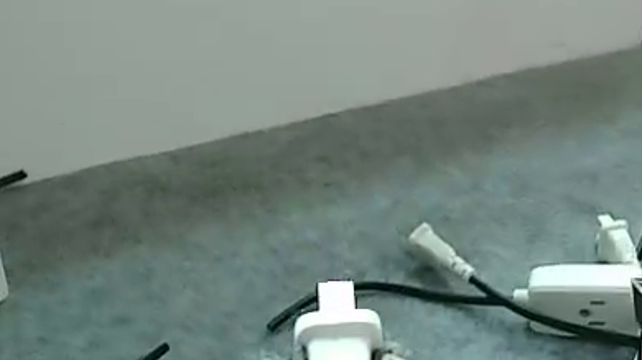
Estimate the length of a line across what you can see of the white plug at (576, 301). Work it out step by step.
Actual size ≈ 2.6 cm
Opposite edges: (575, 323), (578, 265)
Size in the image = √((578 - 575)² + (323 - 265)²) = 58 px
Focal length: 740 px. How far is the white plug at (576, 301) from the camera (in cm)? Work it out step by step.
Distance from the camera = focal length · actual size / size in the image = 740 · 2.6 / 58 = 33.2 cm
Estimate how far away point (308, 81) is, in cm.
52.4
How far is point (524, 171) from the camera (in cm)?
48.6
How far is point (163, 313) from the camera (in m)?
0.357
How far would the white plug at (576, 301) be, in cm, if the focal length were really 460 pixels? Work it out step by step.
Distance from the camera = focal length · actual size / size in the image = 460 · 2.6 / 58 = 20.6 cm
